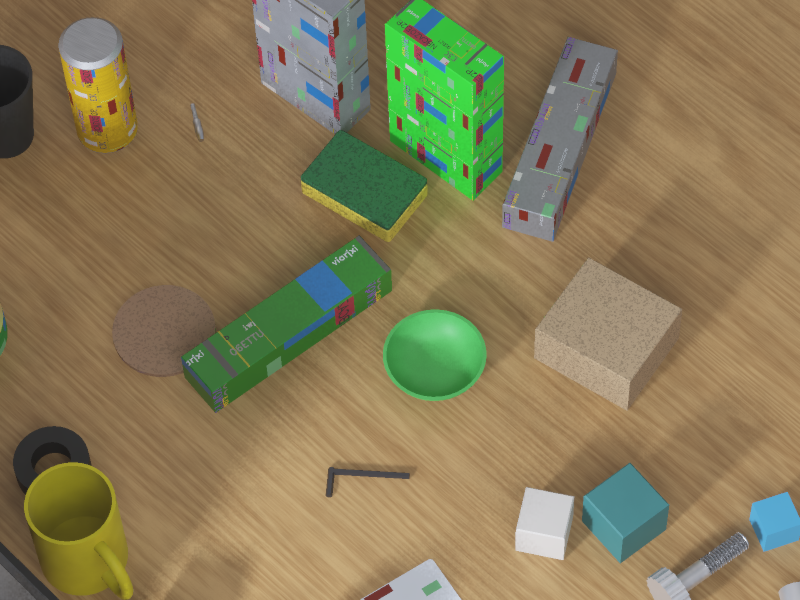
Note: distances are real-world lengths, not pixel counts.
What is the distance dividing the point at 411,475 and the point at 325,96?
1.136 ft

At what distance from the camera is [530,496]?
2.291 m

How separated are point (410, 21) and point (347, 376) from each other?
295 millimetres

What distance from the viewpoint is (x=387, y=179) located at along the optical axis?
2.459 m

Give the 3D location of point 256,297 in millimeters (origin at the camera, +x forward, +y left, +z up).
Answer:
(2434, 120, 2)

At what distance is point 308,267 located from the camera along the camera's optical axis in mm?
2447

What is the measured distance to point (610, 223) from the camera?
96.95 inches

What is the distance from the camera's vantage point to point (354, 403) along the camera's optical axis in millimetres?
2381

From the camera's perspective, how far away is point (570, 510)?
2285 millimetres

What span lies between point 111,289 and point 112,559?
11.78 inches

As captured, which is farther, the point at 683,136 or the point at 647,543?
the point at 683,136

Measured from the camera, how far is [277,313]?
2383 mm

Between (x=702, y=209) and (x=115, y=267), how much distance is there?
499mm

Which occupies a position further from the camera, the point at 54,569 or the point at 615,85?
the point at 615,85

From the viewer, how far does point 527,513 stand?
228.4 centimetres

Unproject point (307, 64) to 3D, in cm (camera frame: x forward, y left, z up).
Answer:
(245.2, 7.8, 19.8)
